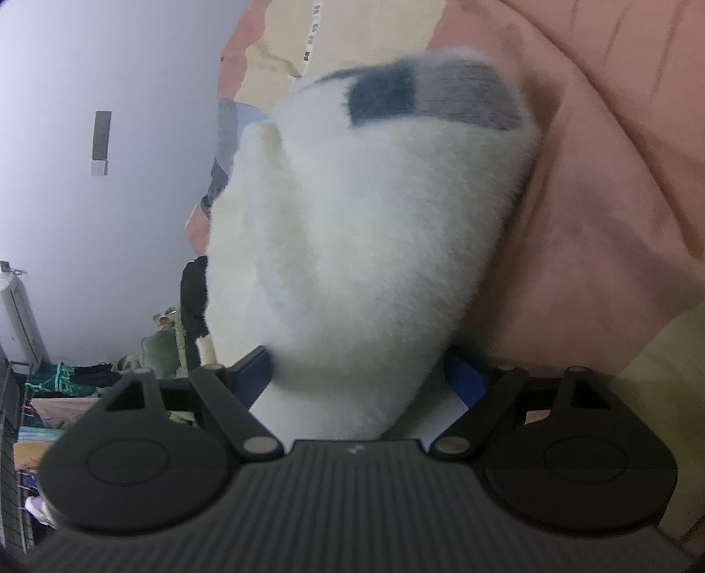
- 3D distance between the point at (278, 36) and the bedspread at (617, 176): 44.8 cm
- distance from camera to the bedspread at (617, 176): 7.4 cm
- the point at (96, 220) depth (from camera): 136.9 cm
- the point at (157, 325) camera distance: 194.8 cm
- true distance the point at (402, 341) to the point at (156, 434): 8.4 cm
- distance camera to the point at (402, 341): 11.3 cm
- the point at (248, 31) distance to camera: 45.4 cm
